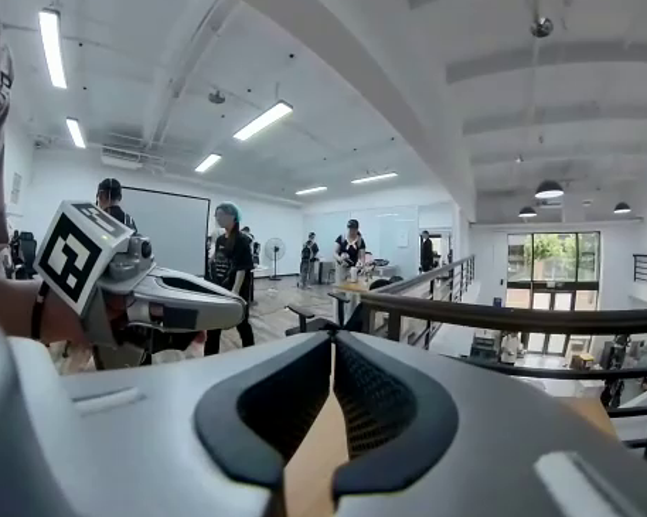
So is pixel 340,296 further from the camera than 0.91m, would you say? yes
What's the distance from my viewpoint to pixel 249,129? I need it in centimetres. Pixel 249,129 sits about 257.9cm away.
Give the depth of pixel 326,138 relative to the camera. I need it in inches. The camera is 176.1in from pixel 326,138.
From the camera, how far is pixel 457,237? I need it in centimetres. It's roughly 461.6cm from the lens.
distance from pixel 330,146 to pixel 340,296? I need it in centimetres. The distance is about 413.3cm.
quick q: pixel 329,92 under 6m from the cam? yes
